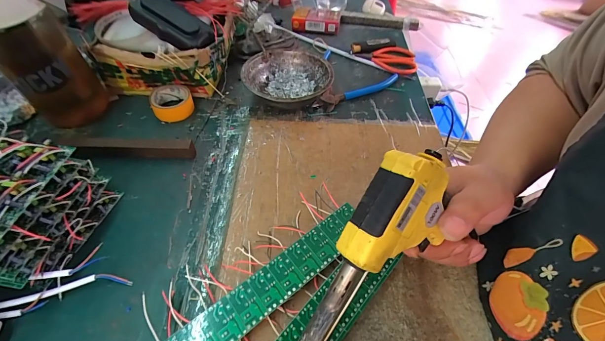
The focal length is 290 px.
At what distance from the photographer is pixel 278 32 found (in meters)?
0.542

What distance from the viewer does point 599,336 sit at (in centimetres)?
17.3

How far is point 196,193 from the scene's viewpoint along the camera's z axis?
1.099ft

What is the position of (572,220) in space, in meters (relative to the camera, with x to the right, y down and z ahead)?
(0.198, 0.036, 0.216)

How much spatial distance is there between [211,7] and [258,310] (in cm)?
41.9

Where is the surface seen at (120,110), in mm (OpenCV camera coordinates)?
(-256, -84, 414)

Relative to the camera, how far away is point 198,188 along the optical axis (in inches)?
13.39

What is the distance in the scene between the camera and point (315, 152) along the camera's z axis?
0.374m

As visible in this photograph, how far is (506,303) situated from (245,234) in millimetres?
233

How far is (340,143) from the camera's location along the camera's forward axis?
387mm

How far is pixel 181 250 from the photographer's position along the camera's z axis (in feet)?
0.960

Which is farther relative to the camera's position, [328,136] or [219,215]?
[328,136]

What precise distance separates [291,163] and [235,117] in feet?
0.381

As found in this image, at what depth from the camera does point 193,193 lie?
0.335m

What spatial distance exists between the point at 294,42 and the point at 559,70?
0.382 meters

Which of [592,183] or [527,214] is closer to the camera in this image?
[592,183]

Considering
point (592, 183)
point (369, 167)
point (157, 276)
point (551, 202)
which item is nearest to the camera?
point (592, 183)

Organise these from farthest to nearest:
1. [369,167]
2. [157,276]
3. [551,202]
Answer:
[369,167] → [157,276] → [551,202]

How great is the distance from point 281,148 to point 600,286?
0.305 m

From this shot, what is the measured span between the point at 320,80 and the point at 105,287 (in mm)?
365

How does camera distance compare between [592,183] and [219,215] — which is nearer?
[592,183]

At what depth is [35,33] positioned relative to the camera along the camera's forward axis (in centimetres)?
33.3

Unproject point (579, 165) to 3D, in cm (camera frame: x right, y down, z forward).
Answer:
(20.9, -0.4, 22.2)
